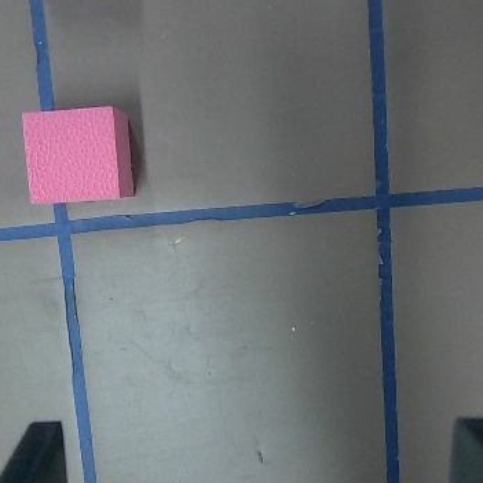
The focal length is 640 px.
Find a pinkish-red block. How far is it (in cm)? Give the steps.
Location: (77, 147)
Opposite edges: (27, 159), (130, 151)
Size in the image = sqrt((130 - 27)^2 + (159 - 151)^2) = 103 px
Actual size: about 7.1 cm
Distance = focal length * actual size / size in the image = 640 * 7.1 / 103 = 44.1 cm
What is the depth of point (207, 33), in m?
0.464
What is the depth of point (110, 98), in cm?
47.3
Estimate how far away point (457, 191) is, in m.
0.473
